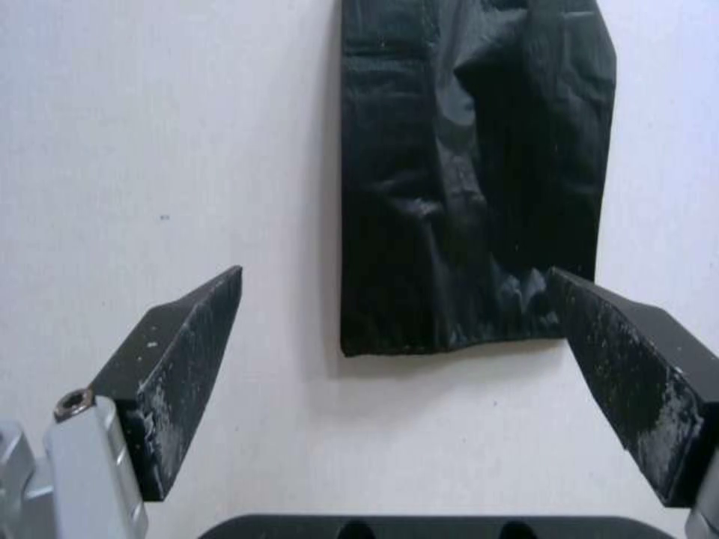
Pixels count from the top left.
Operator: From the point at <448, 496>, how far is the point at <419, 335> in centimetres?
Robot: 18 centimetres
Operator: Between the point at <448, 496> and the point at <369, 122>, which is nearer the lens?
Robot: the point at <369, 122>
Operator: I need to know: is the point at <329, 192> over 20 centimetres from the camera? Reply YES or NO.
Robot: YES
